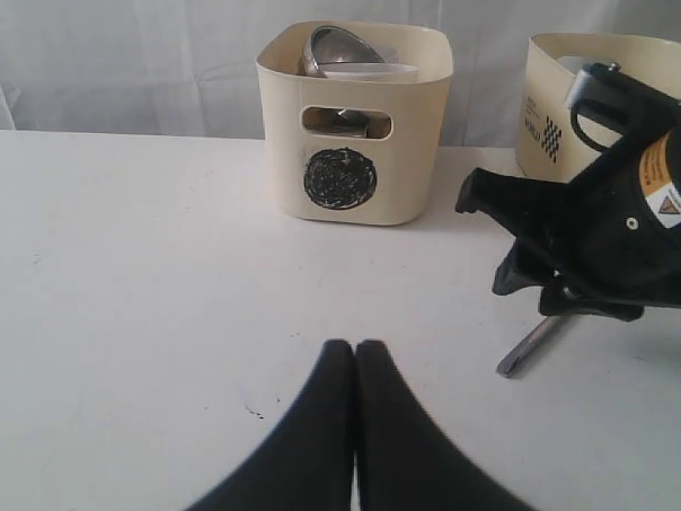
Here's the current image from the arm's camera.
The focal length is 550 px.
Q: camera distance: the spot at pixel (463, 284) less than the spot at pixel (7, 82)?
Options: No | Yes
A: Yes
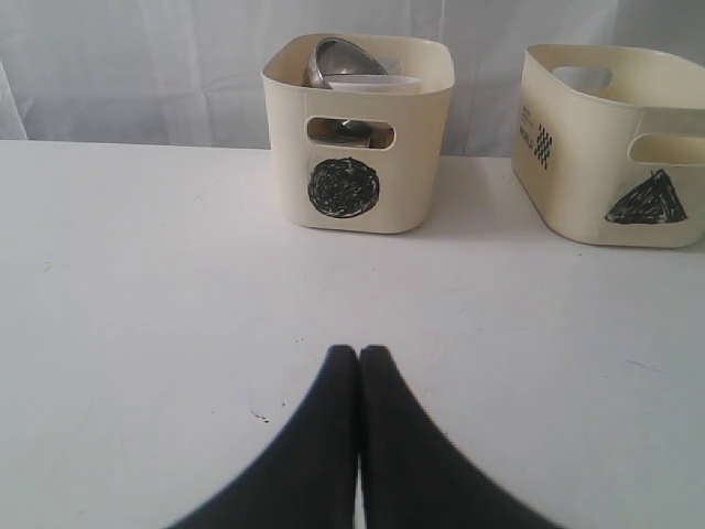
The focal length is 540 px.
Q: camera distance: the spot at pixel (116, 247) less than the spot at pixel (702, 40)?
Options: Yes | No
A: Yes
